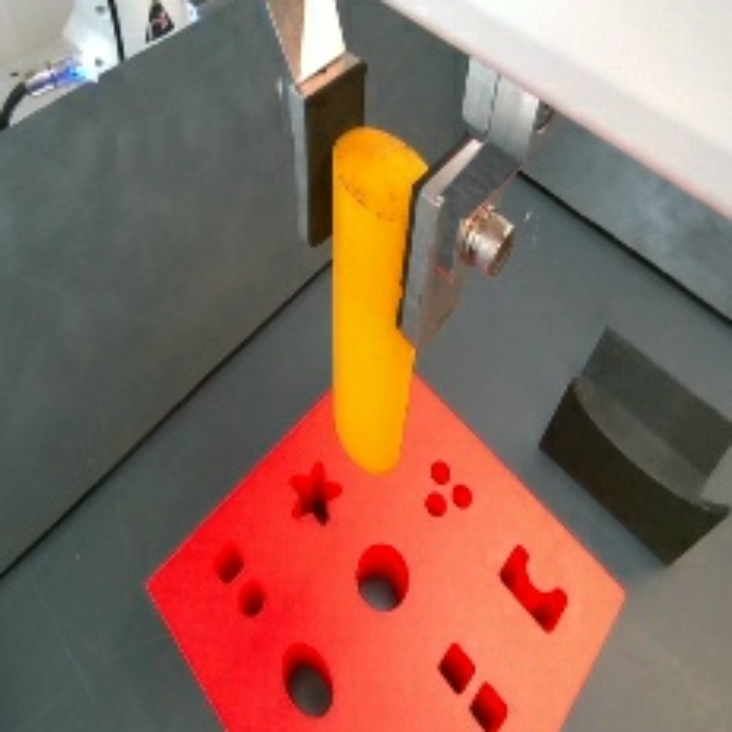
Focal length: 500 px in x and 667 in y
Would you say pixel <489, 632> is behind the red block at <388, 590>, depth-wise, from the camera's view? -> No.
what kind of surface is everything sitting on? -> a smooth dark grey surface
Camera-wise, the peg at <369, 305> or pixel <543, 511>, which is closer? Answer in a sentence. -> Between pixel <543, 511> and the peg at <369, 305>, the nearer to the camera turns out to be the peg at <369, 305>.
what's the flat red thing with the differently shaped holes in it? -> a shape-sorting peg board
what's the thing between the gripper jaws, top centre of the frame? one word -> peg
